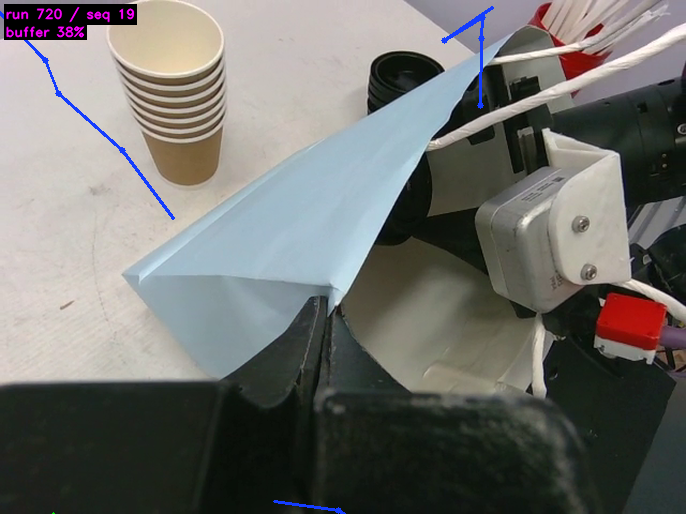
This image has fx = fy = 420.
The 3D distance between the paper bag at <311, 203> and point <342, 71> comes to 19.6 inches.
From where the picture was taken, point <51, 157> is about 17.5 inches away.
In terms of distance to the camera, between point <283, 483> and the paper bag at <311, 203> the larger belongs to the paper bag at <311, 203>.
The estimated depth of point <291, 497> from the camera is 2.8 inches.
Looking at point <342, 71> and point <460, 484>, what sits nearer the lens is point <460, 484>.
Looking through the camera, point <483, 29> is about 28.9 inches away.
